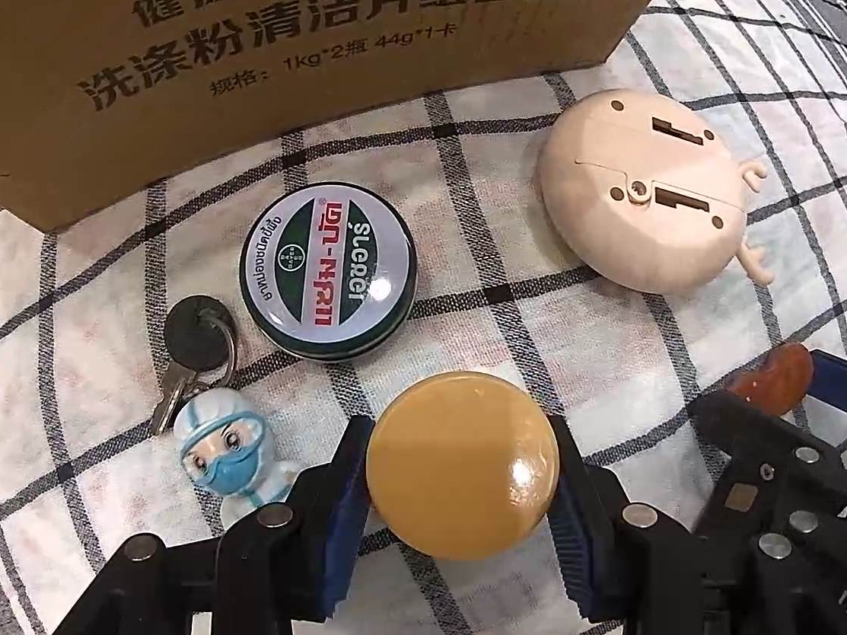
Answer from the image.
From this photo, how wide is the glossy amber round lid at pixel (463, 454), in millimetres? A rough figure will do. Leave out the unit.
39
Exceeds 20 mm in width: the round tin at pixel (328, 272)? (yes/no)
Yes.
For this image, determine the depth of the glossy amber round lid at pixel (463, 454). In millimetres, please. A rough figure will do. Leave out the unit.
90
